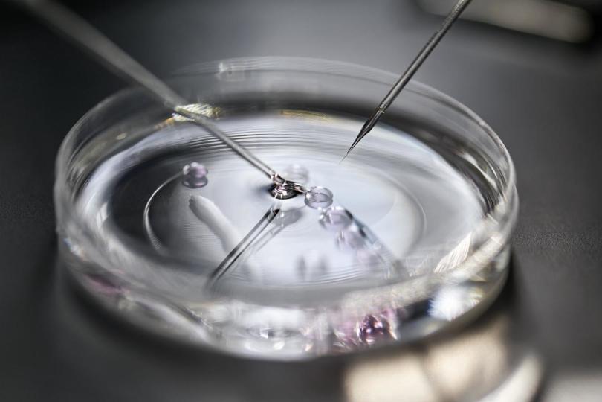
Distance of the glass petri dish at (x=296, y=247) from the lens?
Maybe 18.1 cm.
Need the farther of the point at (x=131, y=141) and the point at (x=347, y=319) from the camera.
The point at (x=131, y=141) lies farther out.
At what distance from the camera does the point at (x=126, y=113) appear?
Roughly 20.3 cm from the viewpoint.
